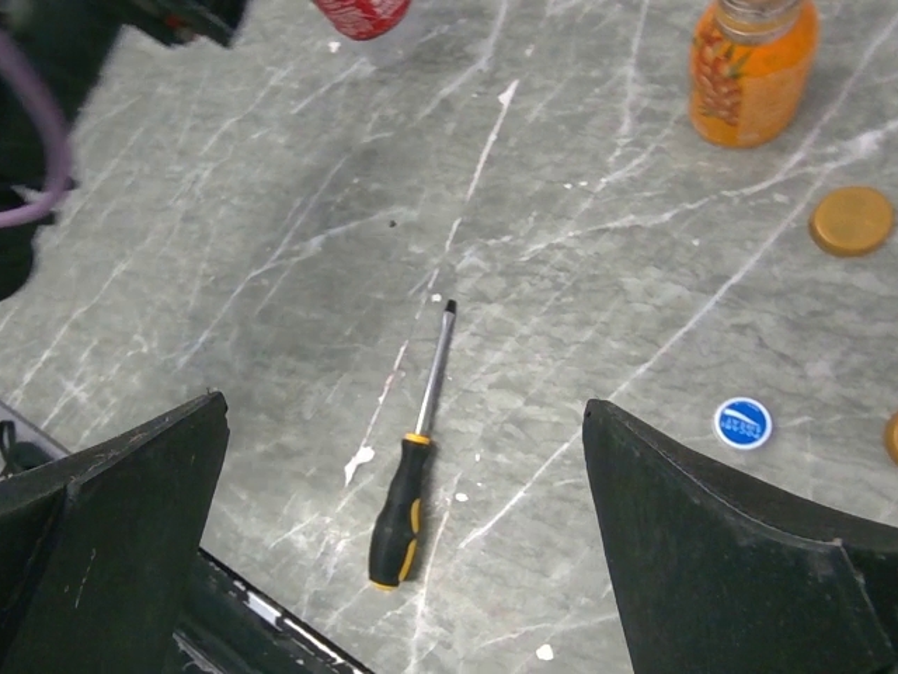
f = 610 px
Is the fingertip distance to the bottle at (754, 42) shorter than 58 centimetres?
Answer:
Yes.
